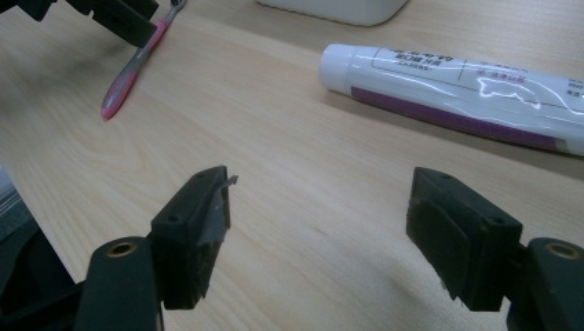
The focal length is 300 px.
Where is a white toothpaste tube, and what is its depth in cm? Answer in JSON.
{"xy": [502, 102], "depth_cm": 14.0}
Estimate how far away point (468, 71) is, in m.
0.15
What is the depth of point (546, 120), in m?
0.13
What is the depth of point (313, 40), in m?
0.23
